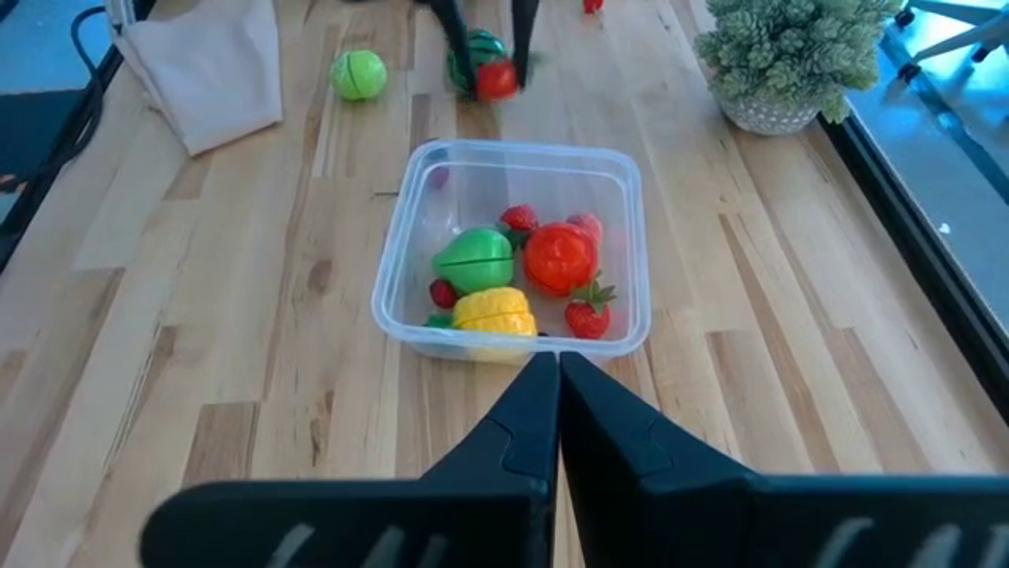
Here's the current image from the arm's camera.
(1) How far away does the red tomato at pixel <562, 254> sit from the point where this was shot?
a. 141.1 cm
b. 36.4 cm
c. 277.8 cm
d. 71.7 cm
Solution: b
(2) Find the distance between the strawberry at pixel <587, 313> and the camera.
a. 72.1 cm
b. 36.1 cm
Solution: b
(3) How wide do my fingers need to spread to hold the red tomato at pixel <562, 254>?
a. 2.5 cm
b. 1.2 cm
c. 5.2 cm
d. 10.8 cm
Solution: c
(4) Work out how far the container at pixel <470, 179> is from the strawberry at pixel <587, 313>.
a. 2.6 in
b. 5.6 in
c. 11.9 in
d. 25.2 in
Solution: b
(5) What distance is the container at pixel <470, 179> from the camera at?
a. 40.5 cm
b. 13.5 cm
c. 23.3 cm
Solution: a
